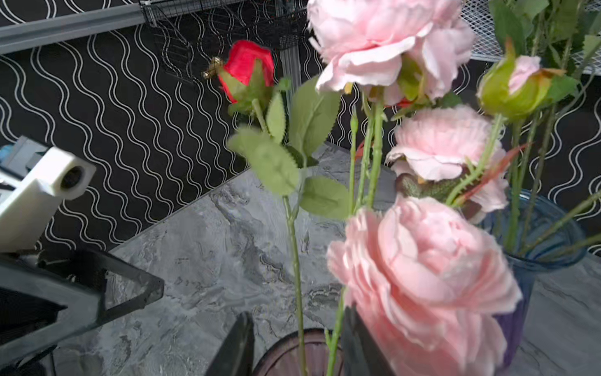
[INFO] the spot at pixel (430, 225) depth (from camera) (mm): 120
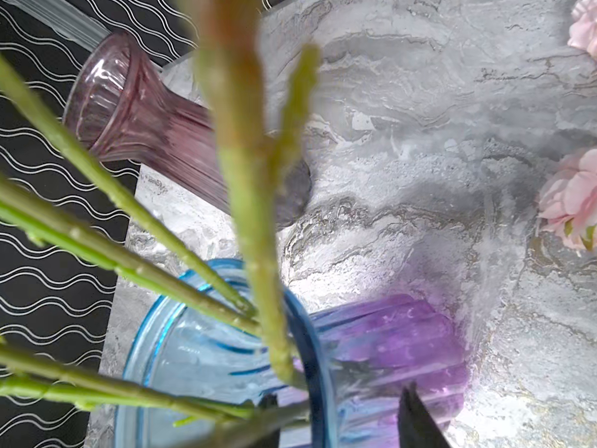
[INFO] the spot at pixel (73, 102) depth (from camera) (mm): 291
